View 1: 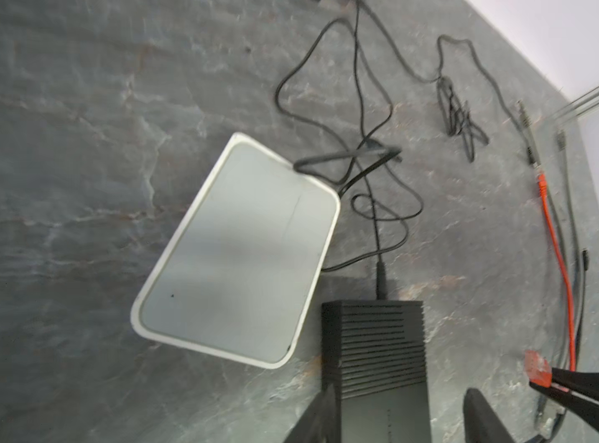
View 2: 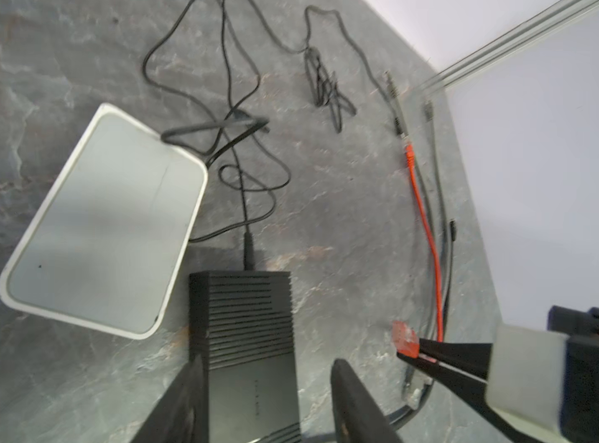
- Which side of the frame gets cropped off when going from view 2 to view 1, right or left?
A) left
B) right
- B
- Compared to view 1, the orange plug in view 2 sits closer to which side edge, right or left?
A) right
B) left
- B
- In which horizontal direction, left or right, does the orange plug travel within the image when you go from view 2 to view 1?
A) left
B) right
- B
